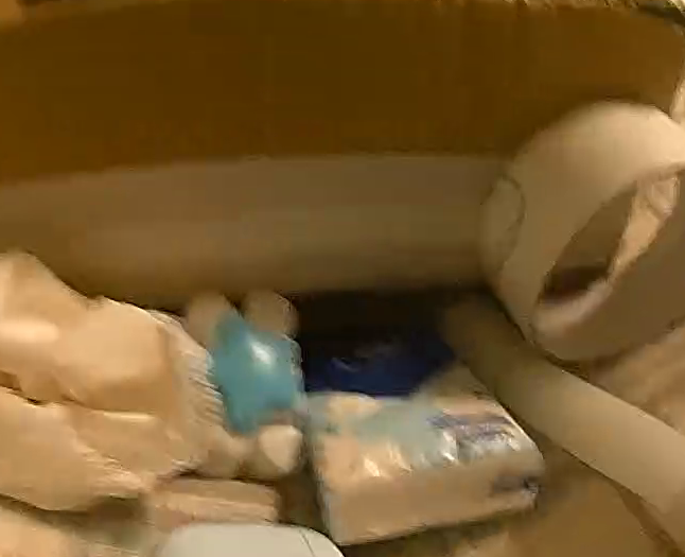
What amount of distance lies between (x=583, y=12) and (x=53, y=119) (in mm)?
125

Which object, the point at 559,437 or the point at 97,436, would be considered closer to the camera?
the point at 97,436

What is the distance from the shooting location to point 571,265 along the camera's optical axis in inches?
7.92

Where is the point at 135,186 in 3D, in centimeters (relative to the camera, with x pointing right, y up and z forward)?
(-4.7, 2.3, 14.7)

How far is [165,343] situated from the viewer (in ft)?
0.43

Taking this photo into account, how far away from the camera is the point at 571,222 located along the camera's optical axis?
0.499 ft

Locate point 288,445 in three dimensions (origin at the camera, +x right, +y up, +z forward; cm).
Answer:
(-1.3, -4.0, 15.3)

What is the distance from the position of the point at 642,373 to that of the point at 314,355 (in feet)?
0.31

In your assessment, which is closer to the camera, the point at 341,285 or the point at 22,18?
the point at 22,18

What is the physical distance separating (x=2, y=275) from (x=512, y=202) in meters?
0.13

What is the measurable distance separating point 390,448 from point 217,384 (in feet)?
0.14

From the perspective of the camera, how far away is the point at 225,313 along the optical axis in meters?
0.17

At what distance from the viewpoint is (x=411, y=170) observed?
162 millimetres

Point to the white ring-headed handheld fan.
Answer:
(612,246)

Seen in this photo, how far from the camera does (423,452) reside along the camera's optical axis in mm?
142

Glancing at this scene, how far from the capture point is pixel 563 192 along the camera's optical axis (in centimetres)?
15.5

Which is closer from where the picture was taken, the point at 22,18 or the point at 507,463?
the point at 22,18

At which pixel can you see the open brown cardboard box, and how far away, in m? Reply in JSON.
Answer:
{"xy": [275, 76], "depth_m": 0.140}

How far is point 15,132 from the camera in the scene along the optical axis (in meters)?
0.13
